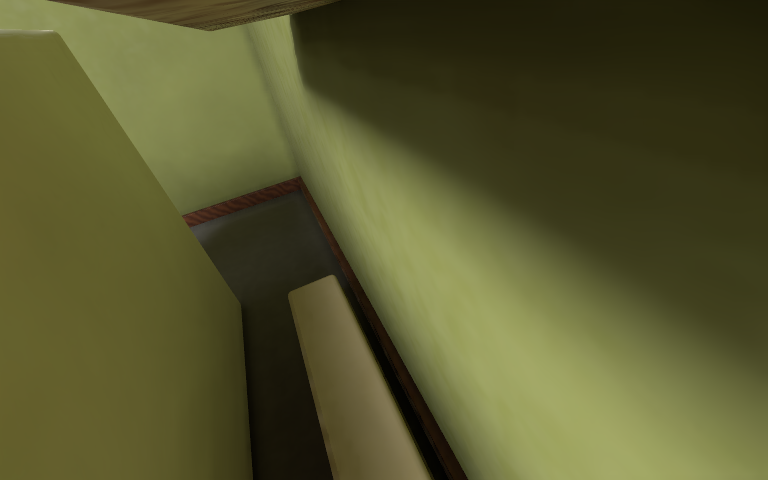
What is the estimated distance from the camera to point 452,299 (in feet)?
1.019

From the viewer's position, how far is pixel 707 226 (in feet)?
0.306

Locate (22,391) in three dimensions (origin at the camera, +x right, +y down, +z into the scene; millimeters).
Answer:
(-349, 146, 304)

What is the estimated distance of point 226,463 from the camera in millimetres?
616

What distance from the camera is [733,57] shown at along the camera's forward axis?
0.076 meters

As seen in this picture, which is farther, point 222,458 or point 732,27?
point 222,458

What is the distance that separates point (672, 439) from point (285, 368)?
0.932 m

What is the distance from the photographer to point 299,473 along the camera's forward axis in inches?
27.60

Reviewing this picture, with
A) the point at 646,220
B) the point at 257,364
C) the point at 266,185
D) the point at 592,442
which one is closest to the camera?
the point at 646,220

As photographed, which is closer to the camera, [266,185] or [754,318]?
[754,318]

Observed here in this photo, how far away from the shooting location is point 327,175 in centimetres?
79.6

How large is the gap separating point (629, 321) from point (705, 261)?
0.043m

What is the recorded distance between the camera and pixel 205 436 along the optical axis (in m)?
0.582

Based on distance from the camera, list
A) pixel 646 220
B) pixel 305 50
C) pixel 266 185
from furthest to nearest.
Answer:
pixel 266 185 > pixel 305 50 > pixel 646 220

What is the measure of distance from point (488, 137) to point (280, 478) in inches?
33.05

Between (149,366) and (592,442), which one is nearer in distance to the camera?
(592,442)

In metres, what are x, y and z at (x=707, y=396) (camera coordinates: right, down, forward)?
(0.115, 0.056, 0.112)

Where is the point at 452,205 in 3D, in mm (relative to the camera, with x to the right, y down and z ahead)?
(51, -26, 237)

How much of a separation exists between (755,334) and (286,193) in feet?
6.198

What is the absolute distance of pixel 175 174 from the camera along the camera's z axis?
1.580 meters

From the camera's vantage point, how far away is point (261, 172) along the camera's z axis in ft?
5.709

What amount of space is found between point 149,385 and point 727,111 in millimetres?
659

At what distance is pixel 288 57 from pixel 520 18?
67.3 cm
